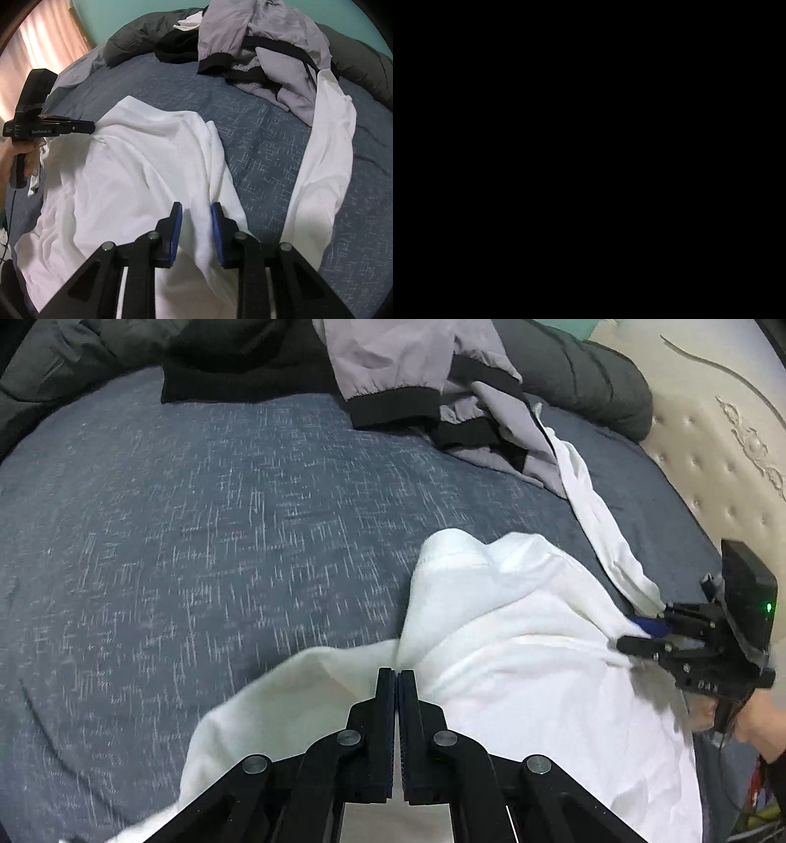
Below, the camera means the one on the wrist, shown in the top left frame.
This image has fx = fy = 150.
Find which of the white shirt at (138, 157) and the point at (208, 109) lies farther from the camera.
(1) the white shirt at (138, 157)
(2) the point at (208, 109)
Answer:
(2) the point at (208, 109)
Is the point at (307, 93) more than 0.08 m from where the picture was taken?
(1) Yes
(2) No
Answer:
(1) Yes
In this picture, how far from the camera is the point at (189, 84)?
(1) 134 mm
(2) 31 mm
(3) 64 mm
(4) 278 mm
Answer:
(4) 278 mm
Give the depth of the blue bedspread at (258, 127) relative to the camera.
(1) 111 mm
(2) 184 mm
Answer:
(2) 184 mm
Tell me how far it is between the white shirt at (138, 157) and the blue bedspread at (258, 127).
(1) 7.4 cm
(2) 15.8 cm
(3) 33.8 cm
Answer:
(2) 15.8 cm
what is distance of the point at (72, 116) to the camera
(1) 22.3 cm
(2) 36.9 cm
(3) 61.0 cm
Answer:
(2) 36.9 cm
